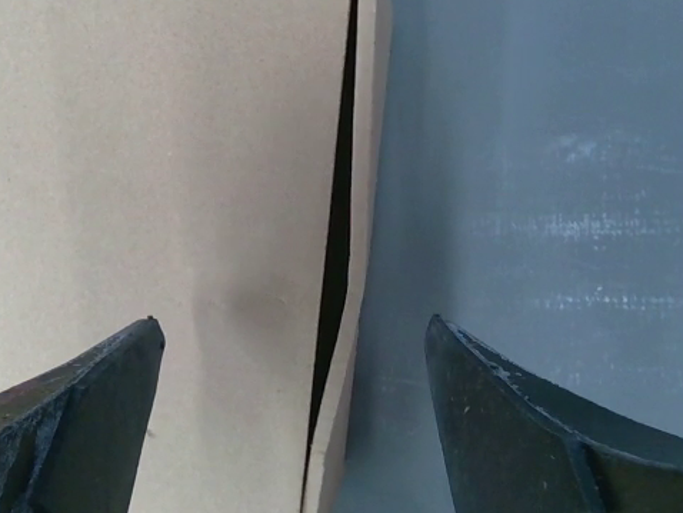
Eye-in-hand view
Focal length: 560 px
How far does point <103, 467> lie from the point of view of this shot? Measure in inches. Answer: Maybe 4.1 inches.
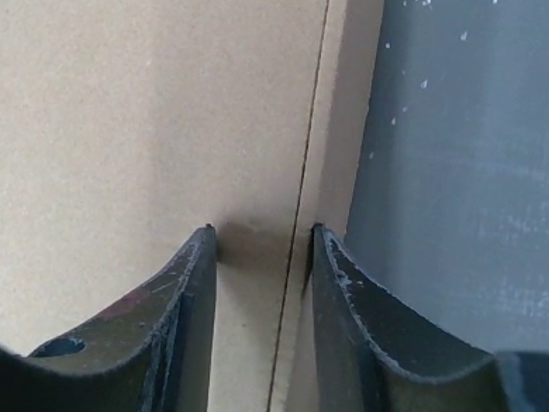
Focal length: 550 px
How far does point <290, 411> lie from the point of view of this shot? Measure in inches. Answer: Maybe 6.0 inches.
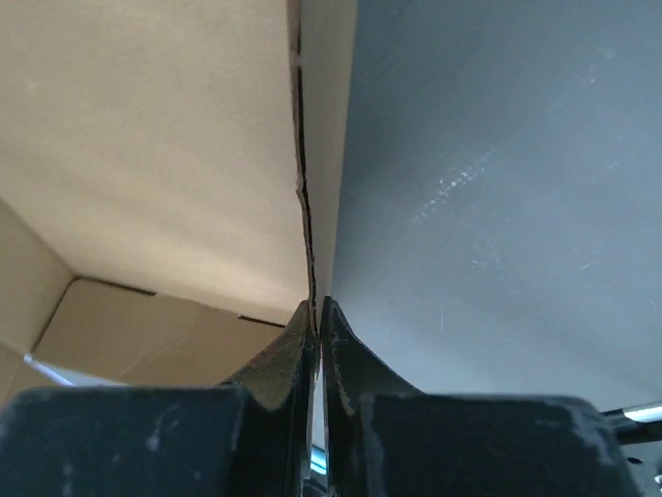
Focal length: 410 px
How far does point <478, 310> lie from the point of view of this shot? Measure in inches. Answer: Maybe 7.8 inches.
